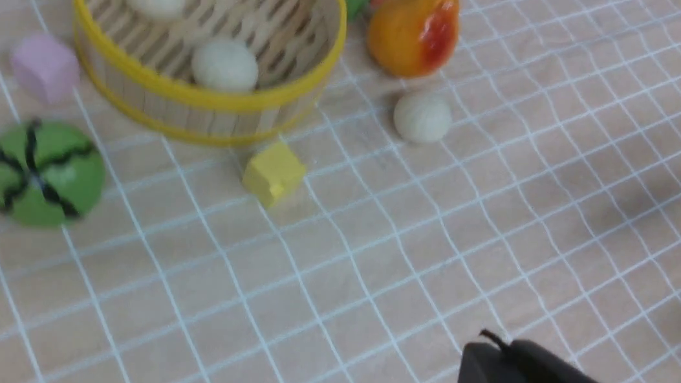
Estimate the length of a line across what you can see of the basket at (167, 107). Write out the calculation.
Physical span ≈ 18.7 cm
Edges: (86, 72), (330, 72)
Apparent span = 330 - 86 = 244 px
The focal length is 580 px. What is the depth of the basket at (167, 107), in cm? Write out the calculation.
Distance from the camera = focal length · physical span / apparent span = 580 · 18.7 / 244 = 44.5 cm
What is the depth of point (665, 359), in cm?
52.4
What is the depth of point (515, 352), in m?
0.108
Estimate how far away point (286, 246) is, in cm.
46.2
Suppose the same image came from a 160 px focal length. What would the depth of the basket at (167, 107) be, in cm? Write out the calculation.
Distance from the camera = focal length · physical span / apparent span = 160 · 18.7 / 244 = 12.3 cm
